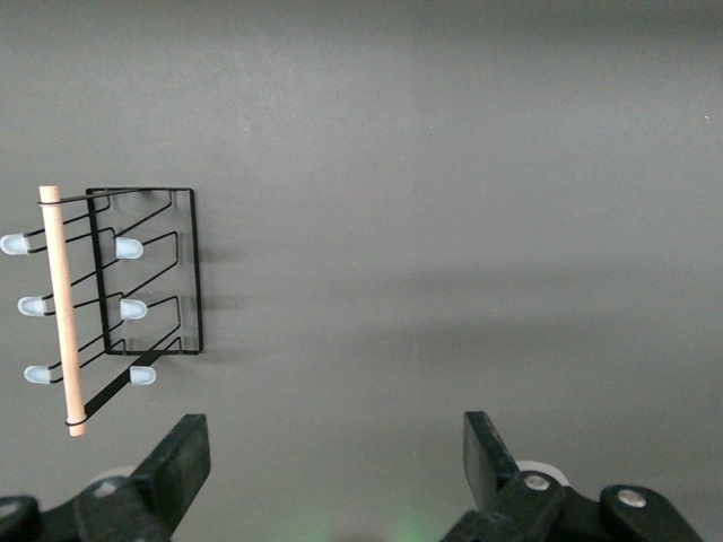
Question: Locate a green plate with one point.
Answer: I don't see any green plate in this image.

Question: Locate the holder with one point.
Answer: 194,272

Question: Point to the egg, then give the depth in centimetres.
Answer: I can't find the egg in this picture.

Question: Which lies at a shorter distance from the camera: pixel 613,448 or pixel 442,108?
Answer: Pixel 442,108 is the nearer one.

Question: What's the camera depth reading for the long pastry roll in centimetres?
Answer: No long pastry roll in view, so I can't say.

Question: Let me know the depth of pixel 99,377. Answer in centimetres.
Answer: That's 61.6 cm.

